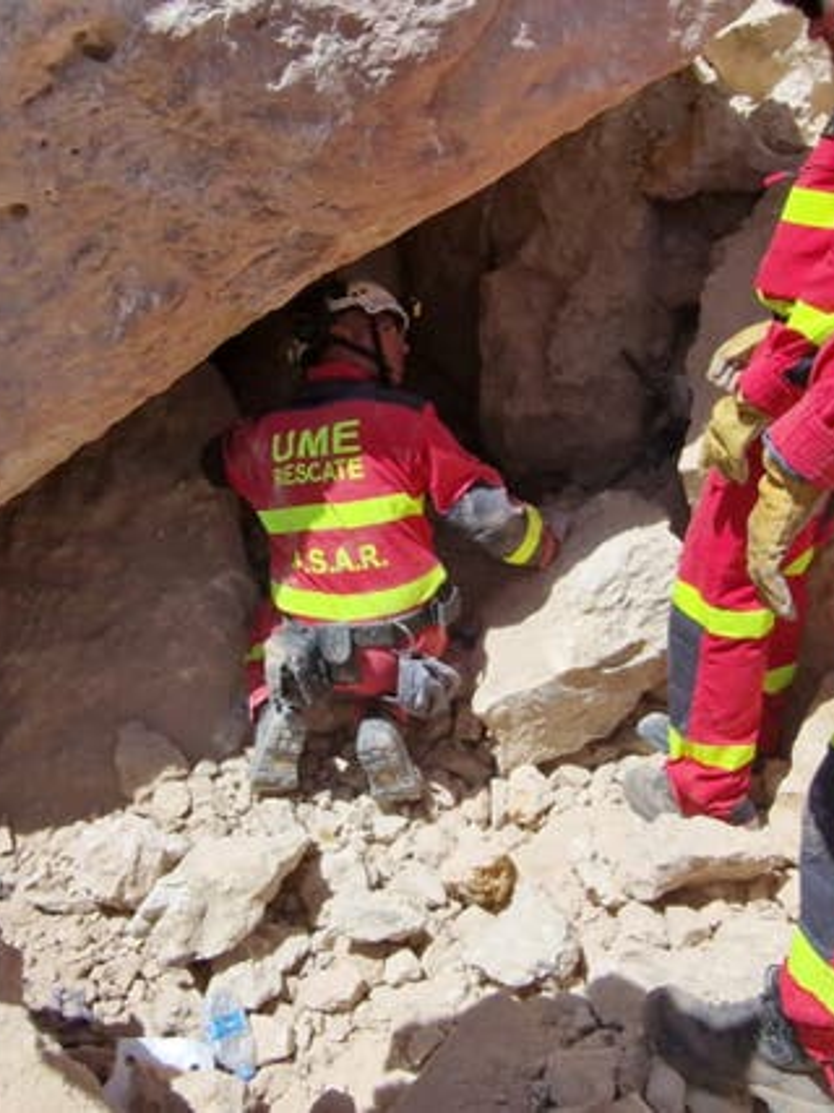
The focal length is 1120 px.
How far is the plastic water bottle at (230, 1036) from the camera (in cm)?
268.4
